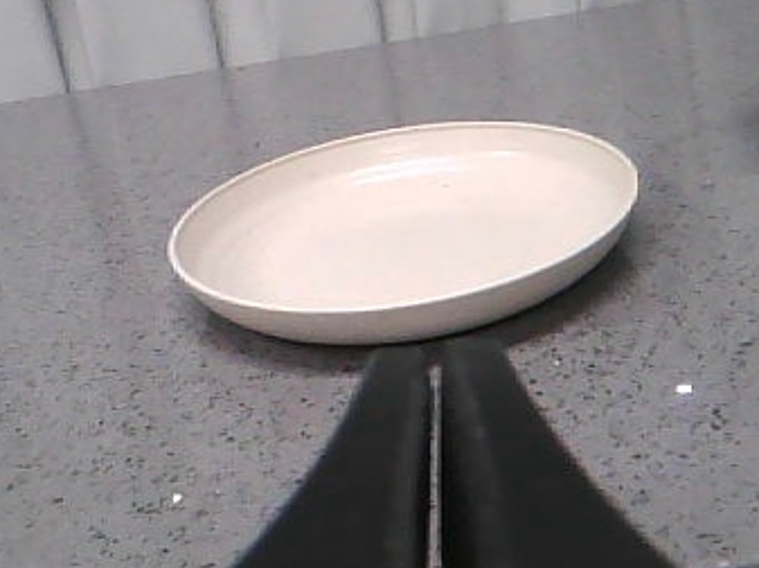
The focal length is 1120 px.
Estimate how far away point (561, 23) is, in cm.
87.8
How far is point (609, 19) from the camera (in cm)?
87.1
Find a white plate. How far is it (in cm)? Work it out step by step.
Location: (406, 233)
Edges: (176, 272), (636, 195)
Size in pixels = √((636 - 176)² + (272 - 195)²) = 466 px
Real size ≈ 18.8 cm
Distance from the camera = focal length × real size / size in pixels = 1120 × 18.8 / 466 = 45.2 cm
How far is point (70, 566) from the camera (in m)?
0.320
